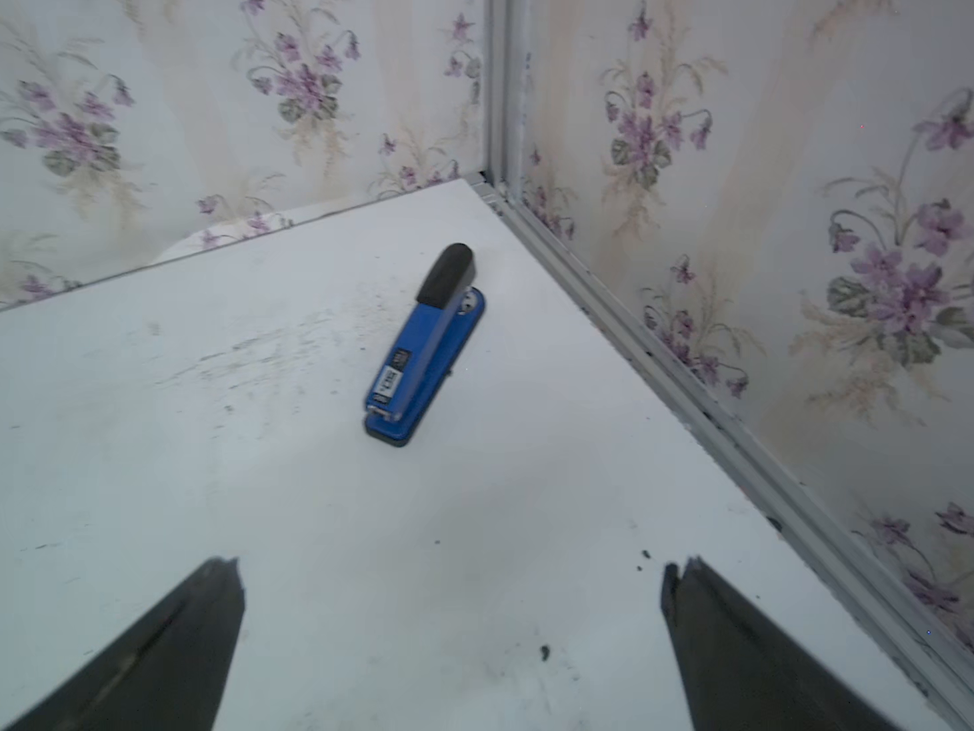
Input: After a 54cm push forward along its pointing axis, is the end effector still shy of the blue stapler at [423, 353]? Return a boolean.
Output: false
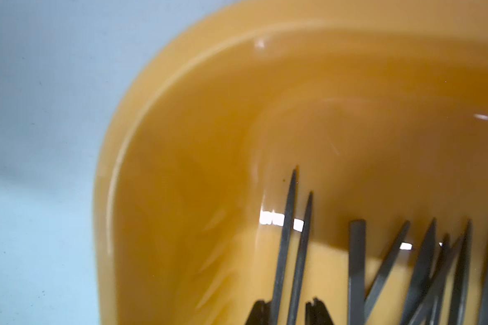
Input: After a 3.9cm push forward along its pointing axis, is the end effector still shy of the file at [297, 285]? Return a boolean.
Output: false
